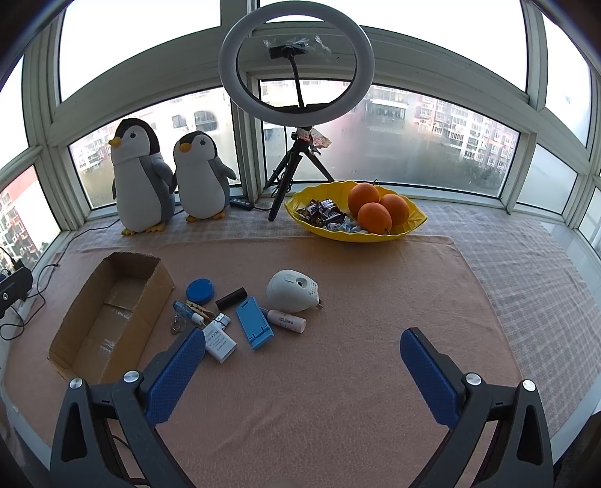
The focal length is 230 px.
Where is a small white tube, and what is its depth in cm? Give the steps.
Location: (287, 320)
Edge pixels: (267, 314), (305, 327)
Apparent size = √((305 - 267)² + (327 - 314)²) = 40 px
True size ≈ 5.8 cm
Depth = focal length · true size / apparent size = 230 · 5.8 / 40 = 33.4 cm
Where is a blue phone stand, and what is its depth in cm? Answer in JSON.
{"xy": [255, 327], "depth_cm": 31.4}
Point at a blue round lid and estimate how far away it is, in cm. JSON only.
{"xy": [200, 290], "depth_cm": 36.0}
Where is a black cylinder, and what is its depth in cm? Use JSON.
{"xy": [230, 298], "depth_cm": 35.0}
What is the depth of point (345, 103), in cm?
33.6
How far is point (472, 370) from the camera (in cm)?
25.1
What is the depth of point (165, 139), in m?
0.48
